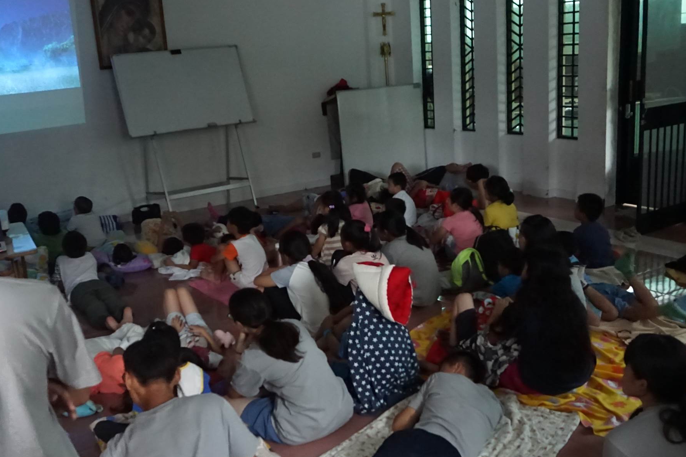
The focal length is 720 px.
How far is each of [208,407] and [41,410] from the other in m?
0.81

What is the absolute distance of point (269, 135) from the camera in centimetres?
824

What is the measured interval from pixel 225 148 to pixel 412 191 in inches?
89.7

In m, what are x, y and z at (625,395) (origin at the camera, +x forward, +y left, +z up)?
(3.11, -1.21, -0.72)

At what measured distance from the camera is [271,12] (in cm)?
806

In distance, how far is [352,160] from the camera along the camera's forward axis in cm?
814

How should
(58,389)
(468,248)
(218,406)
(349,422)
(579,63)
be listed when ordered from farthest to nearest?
1. (579,63)
2. (468,248)
3. (349,422)
4. (218,406)
5. (58,389)

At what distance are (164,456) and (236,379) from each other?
3.14 feet

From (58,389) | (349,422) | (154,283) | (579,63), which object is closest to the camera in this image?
(58,389)

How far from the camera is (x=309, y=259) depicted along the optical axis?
425 cm

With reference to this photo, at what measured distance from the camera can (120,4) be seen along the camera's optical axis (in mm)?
7148

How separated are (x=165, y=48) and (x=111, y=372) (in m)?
4.88

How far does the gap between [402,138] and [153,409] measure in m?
6.74

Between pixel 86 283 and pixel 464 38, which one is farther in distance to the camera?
pixel 464 38

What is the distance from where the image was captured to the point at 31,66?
6.83 m

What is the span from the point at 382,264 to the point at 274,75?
545 centimetres

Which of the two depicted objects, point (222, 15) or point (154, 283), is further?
point (222, 15)

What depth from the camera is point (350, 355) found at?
10.4 feet

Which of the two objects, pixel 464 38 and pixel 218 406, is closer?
pixel 218 406

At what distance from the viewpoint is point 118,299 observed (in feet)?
14.7

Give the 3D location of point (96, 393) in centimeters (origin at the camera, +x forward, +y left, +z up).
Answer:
(354, 126, -84)

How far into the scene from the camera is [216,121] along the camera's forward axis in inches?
297

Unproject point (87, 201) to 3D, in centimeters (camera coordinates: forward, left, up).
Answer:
(610, 220, 23)
